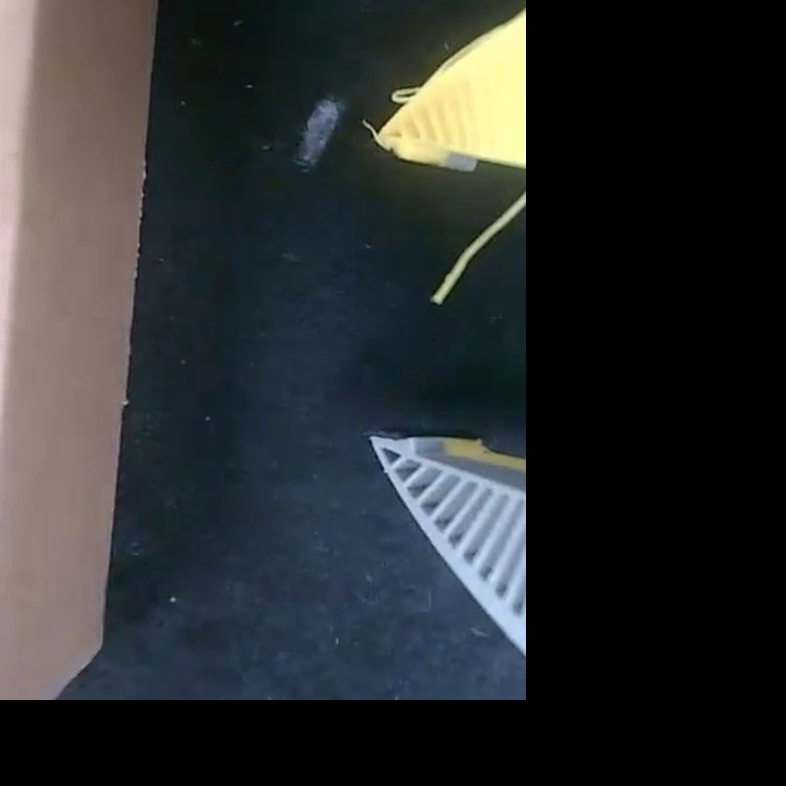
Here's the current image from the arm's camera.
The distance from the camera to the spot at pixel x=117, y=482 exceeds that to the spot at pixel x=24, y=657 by 4.2 cm.
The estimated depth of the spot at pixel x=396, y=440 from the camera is 11.8 cm.
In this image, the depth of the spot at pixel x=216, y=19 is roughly 14.9 cm.
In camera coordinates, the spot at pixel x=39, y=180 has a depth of 10.0 cm.
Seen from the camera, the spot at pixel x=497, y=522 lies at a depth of 9.4 cm.
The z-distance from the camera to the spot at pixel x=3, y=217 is 9.3 cm.
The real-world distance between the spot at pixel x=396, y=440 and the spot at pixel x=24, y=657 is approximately 7.1 cm.
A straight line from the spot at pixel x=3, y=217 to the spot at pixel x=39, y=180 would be 1.0 cm long.
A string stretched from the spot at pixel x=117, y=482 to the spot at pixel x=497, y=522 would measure 8.7 cm.
